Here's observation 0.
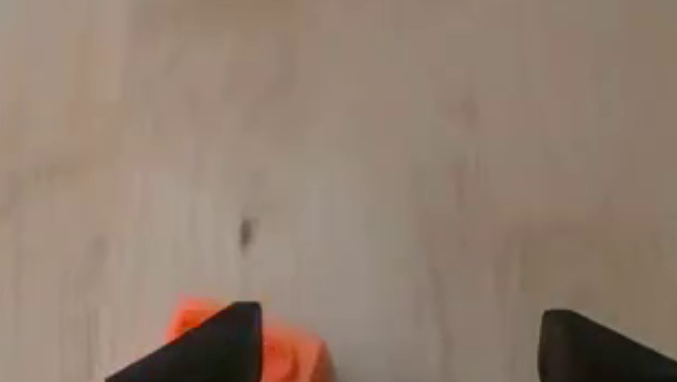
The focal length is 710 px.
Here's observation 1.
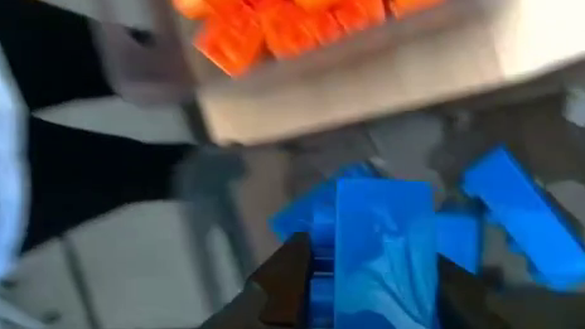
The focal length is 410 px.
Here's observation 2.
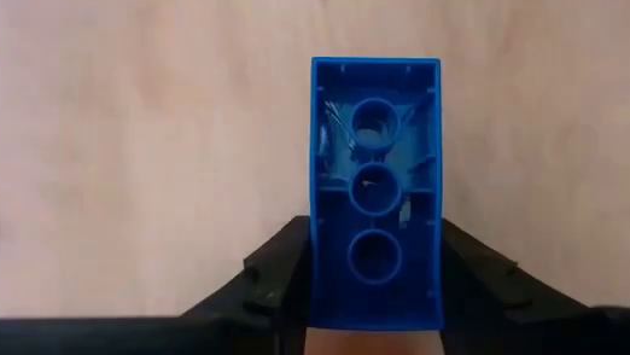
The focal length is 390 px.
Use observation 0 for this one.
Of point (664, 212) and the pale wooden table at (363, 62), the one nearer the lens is point (664, 212).
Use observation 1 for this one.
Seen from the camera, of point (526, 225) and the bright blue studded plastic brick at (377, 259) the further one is point (526, 225).
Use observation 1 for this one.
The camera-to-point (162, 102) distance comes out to 8.7 inches.
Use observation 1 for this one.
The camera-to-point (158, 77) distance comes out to 9.1 inches.
